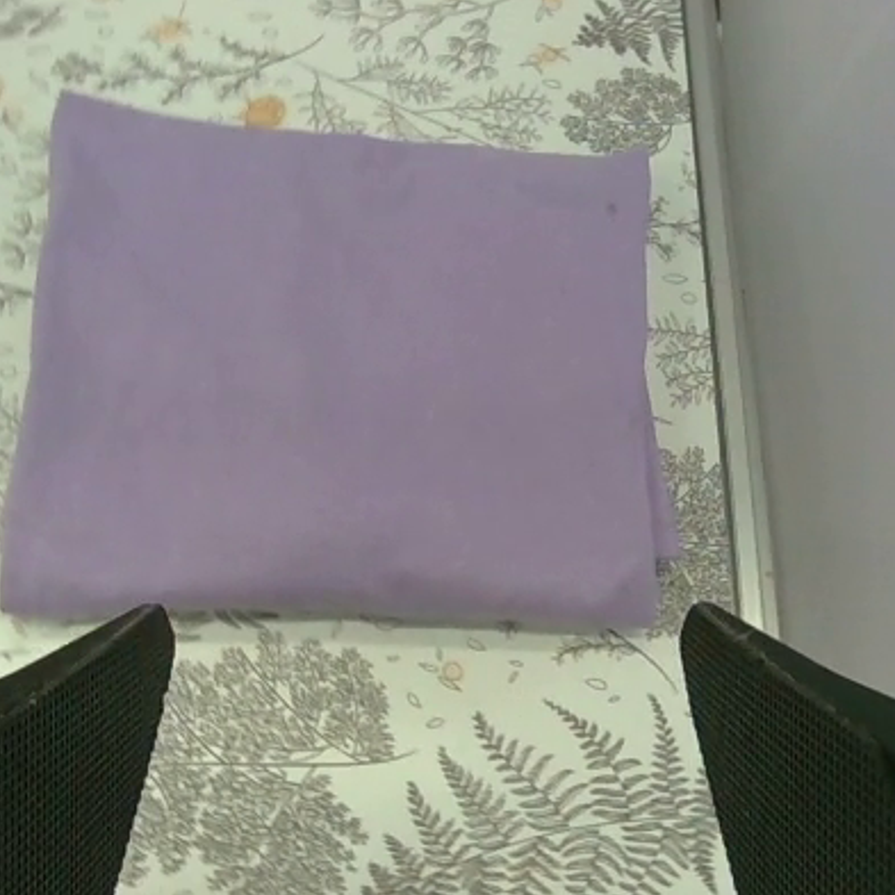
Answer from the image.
Prompt: With respect to the gripper, is the purple cloth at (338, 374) located on the left or on the right?
A) right
B) left
Response: B)

Prompt: Along the direction of approach, how far does the purple cloth lie ahead of the tips?
A) 0.215m
B) 0.130m
Response: A)

